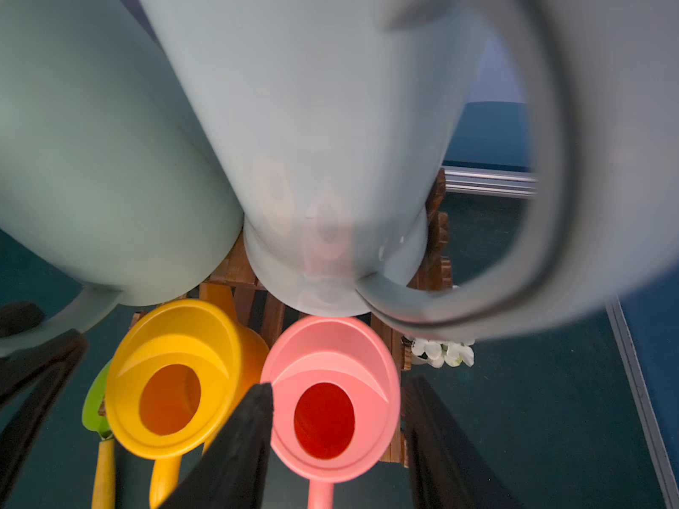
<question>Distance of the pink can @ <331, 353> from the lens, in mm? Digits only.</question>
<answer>206</answer>
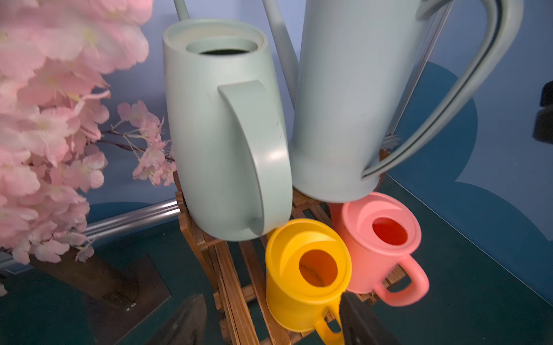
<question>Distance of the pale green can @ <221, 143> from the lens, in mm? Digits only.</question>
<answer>149</answer>
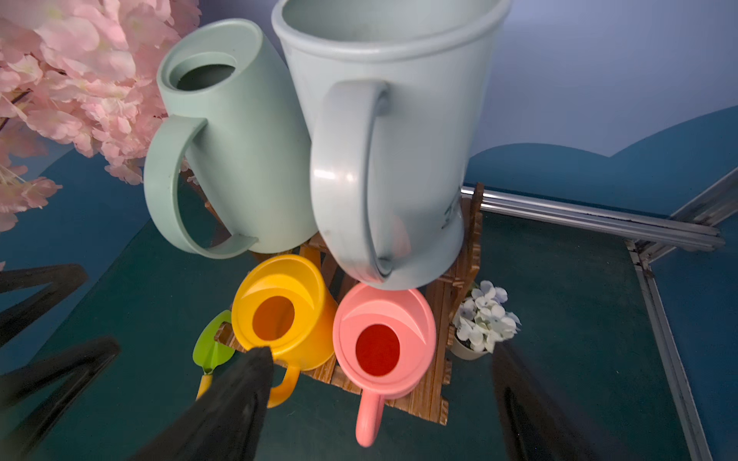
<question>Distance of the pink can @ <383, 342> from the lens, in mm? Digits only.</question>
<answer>243</answer>
